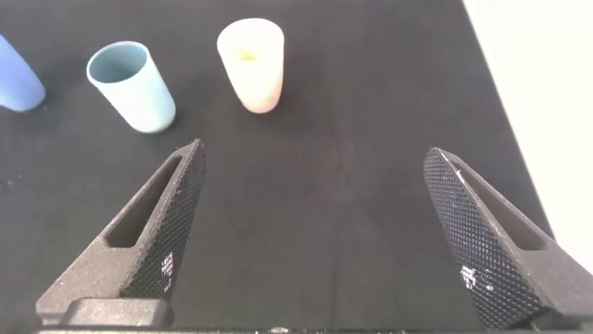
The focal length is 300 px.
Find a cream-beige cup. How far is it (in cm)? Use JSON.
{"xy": [250, 63], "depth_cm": 33.9}
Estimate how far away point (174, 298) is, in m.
0.32
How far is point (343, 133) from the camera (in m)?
0.41
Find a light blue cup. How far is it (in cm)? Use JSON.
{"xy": [17, 78], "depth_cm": 40.8}
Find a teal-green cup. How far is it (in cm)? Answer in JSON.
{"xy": [132, 83], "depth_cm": 33.7}
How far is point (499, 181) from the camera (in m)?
0.38
